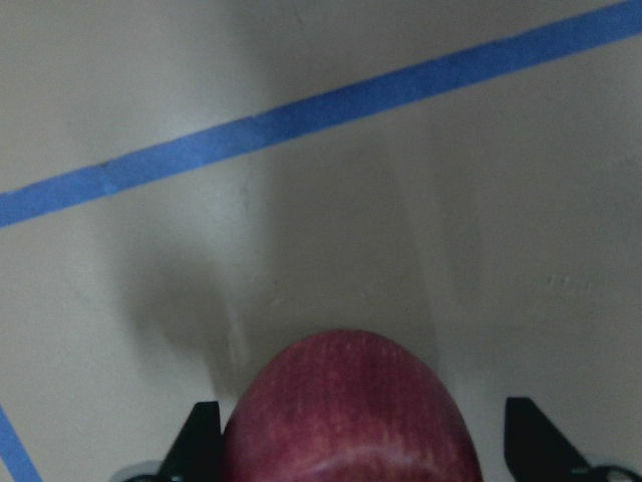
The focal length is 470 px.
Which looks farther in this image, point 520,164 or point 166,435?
point 166,435

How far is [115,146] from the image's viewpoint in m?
0.137

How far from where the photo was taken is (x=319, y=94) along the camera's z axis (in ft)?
0.443

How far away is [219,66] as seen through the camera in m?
0.132

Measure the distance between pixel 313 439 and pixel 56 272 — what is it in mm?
96

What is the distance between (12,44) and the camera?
0.129 m

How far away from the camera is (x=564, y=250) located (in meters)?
0.150

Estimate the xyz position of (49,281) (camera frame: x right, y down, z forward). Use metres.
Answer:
(-0.087, 0.012, 0.148)

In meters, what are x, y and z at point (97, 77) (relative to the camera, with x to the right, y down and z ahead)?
(-0.064, -0.047, 0.132)

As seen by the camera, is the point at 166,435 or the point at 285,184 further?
the point at 166,435

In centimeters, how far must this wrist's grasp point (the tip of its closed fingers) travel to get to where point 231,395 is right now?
4.5

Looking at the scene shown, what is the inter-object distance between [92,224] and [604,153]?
6.24 inches

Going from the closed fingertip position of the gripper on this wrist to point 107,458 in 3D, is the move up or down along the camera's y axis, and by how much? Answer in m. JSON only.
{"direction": "down", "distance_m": 0.020}

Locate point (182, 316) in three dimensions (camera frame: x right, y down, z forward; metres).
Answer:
(-0.046, 0.024, 0.153)

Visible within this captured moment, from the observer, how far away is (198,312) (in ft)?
0.500

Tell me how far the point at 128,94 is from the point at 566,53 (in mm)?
126

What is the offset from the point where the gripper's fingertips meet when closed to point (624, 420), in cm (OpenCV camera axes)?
(9.7, 0.7, 0.9)

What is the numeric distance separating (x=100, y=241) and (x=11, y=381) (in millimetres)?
61

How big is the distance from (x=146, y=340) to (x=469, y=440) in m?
0.105

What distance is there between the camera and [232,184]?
0.464 feet

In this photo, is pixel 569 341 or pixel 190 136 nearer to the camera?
pixel 190 136

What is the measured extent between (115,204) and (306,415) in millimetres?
84

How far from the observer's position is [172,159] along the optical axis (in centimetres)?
13.9

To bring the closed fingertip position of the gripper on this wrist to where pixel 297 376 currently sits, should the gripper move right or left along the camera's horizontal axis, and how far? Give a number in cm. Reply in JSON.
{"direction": "left", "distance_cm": 2.0}

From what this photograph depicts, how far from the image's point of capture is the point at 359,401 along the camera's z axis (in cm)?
12.3
